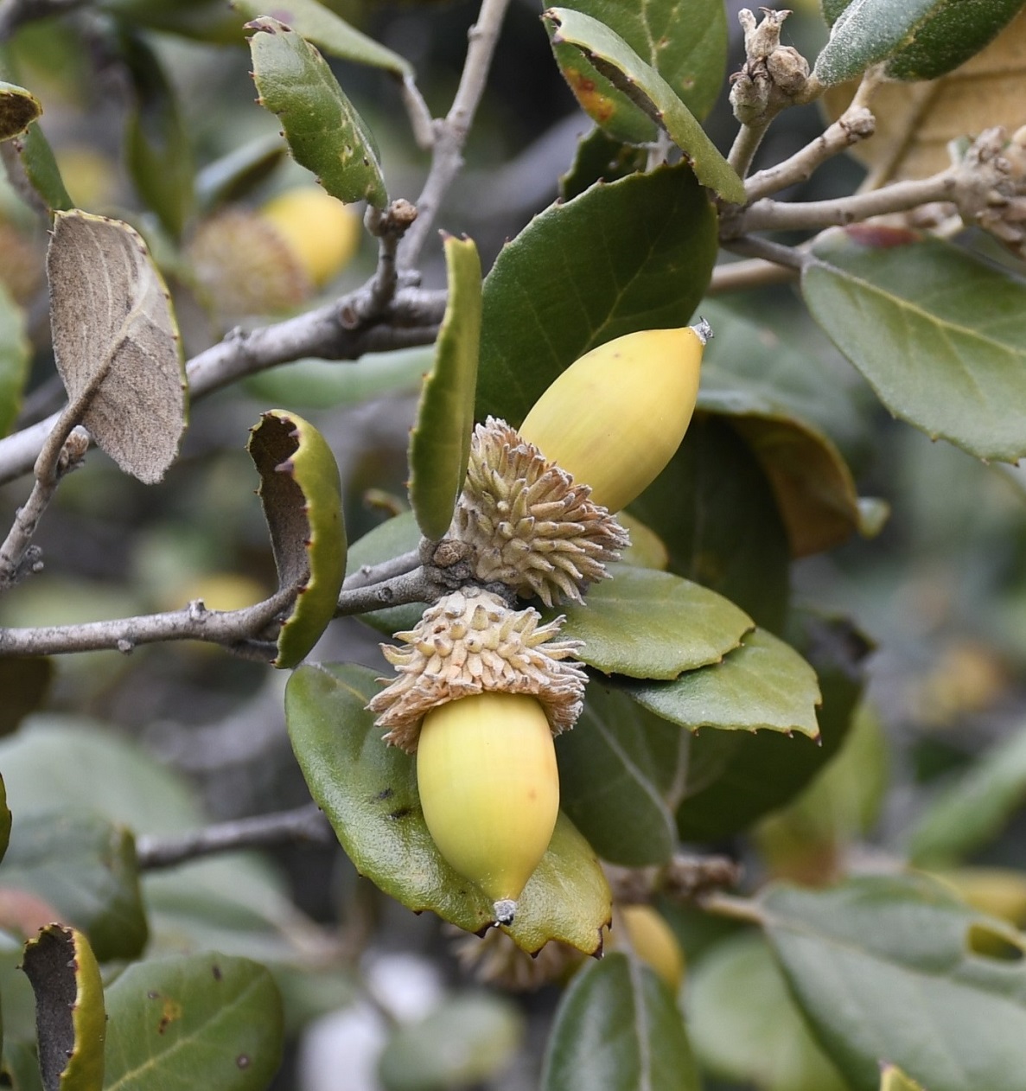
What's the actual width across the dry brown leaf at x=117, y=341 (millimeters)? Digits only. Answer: 13
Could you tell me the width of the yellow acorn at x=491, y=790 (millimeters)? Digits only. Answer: 14
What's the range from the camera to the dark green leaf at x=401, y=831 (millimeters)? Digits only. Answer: 185
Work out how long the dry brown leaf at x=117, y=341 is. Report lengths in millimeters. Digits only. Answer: 30
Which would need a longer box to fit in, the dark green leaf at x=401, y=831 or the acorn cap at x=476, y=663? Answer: dark green leaf
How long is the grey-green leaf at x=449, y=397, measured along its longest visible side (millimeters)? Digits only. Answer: 29
